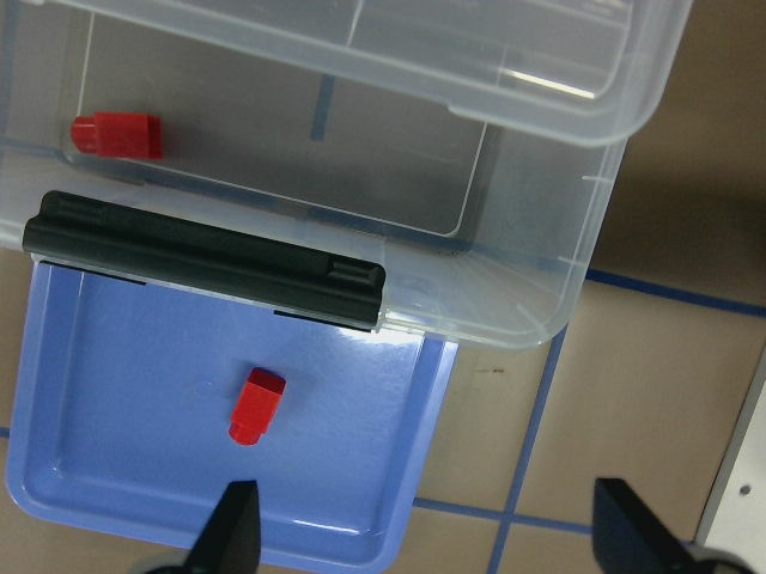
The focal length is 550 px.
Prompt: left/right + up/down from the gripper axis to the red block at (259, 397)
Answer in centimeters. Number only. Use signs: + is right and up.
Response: [-11.5, -6.0]

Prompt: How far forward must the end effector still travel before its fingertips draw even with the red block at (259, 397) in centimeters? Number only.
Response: 28.2

